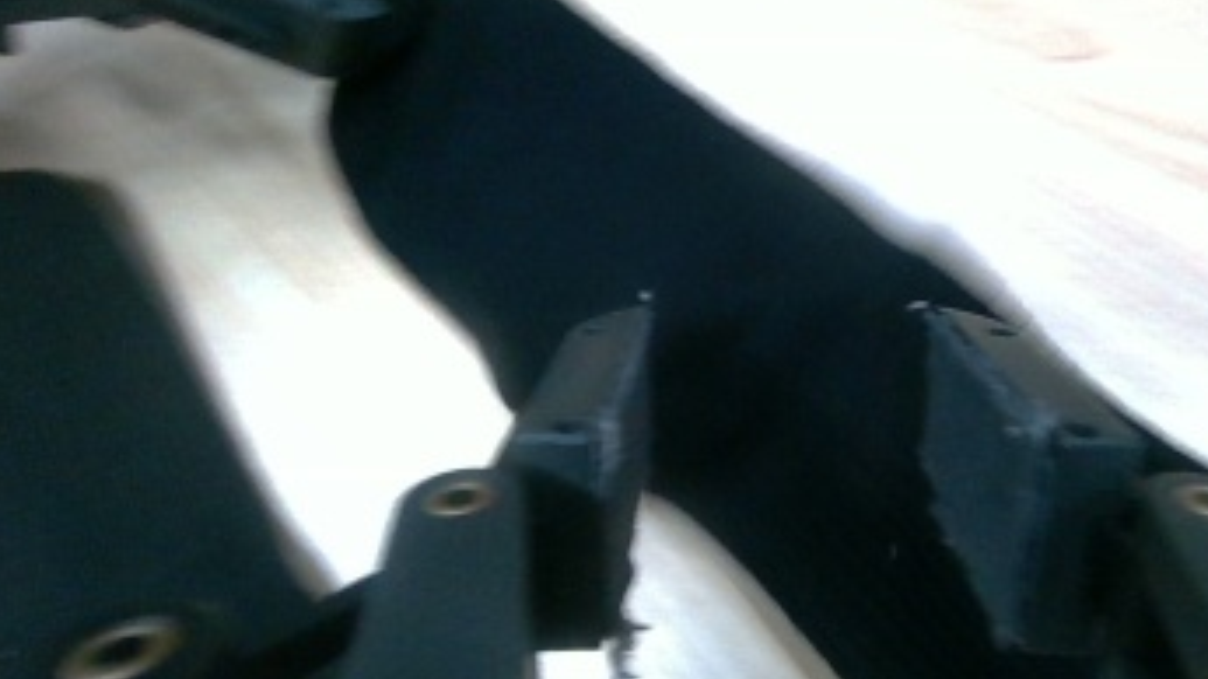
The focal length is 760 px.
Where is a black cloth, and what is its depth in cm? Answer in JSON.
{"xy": [561, 194], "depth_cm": 18.1}
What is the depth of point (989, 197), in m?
0.168
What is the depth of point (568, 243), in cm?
17.6
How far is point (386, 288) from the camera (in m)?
0.181
